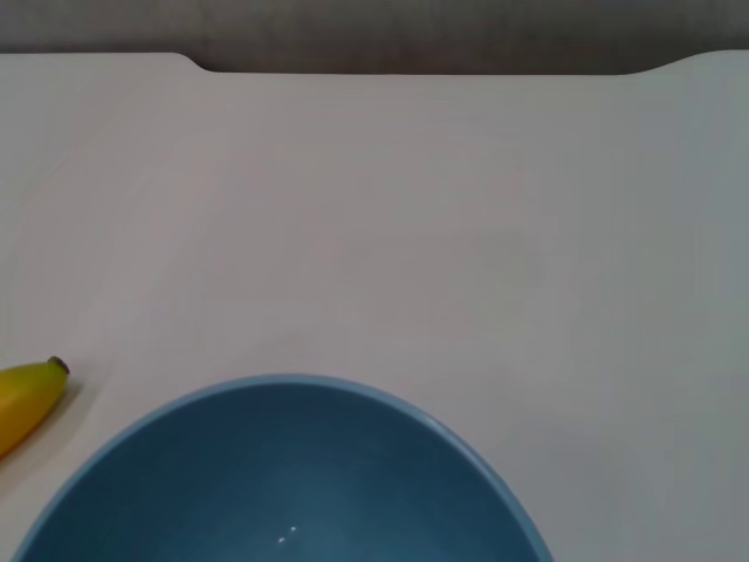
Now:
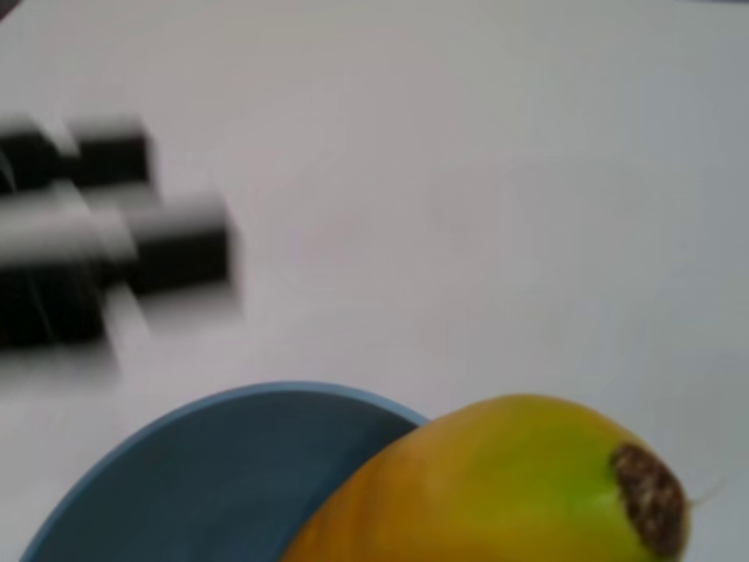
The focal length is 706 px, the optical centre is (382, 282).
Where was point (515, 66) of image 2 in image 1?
[280, 138]
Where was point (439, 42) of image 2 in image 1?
[216, 121]
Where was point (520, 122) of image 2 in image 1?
[281, 186]
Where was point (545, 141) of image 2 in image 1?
[302, 200]
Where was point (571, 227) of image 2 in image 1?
[319, 272]
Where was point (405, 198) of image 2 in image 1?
[178, 260]
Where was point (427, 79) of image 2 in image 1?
[204, 153]
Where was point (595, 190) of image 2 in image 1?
[339, 239]
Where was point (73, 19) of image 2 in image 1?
out of view
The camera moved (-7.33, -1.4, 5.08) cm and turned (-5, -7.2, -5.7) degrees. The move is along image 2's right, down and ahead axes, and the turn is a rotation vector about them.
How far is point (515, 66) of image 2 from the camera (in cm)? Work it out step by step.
Same point in image 1: (280, 138)
Lens distortion: small
Corrected for the turn = (280, 138) rotated by (5, 7.2, 5.7) degrees = (386, 69)
Shift in x = 386 - 515 = -129 px
Pixels from centre = 386 - 382 = 4 px
Depth = (focal length * move right - pixels from centre * move ahead) / shift = (706 * (-7.33) - 4 * 5.08) / (-129) = (-5174.98 - 20.32) / (-129) = -5195.3 / (-129) = 40.3 cm
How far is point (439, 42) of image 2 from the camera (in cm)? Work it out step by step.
Same point in image 1: (216, 121)
Lens distortion: small
Corrected for the turn = (216, 121) rotated by (5, 7.2, 5.7) degrees = (324, 47)
Shift in x = 324 - 439 = -115 px
Pixels from centre = 324 - 382 = -58 px
Depth = (focal length * move right - pixels from centre * move ahead) / shift = (706 * (-7.33) - (-58) * 5.08) / (-115) = (-5174.98 - (-294.64)) / (-115) = -4880.34 / (-115) = 42.4 cm
